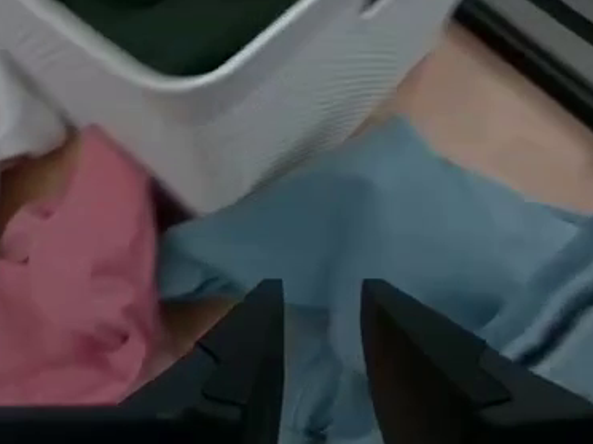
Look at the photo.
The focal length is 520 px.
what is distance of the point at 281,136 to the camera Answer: 255 mm
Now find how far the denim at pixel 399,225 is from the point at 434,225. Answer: 16 mm
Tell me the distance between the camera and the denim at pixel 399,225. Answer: 244 mm
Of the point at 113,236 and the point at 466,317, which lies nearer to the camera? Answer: the point at 466,317
